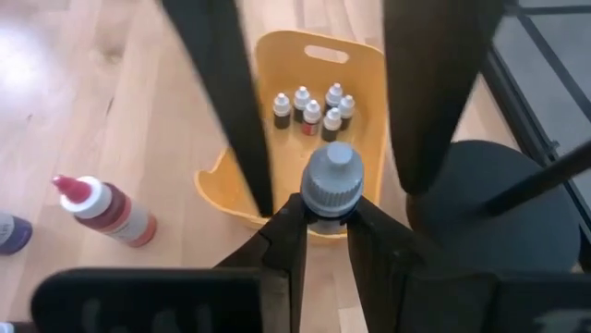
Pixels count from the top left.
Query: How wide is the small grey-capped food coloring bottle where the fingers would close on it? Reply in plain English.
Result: Just about 1.8 cm.
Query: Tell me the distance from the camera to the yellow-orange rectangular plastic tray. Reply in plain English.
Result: It's roughly 31.2 cm from the lens.
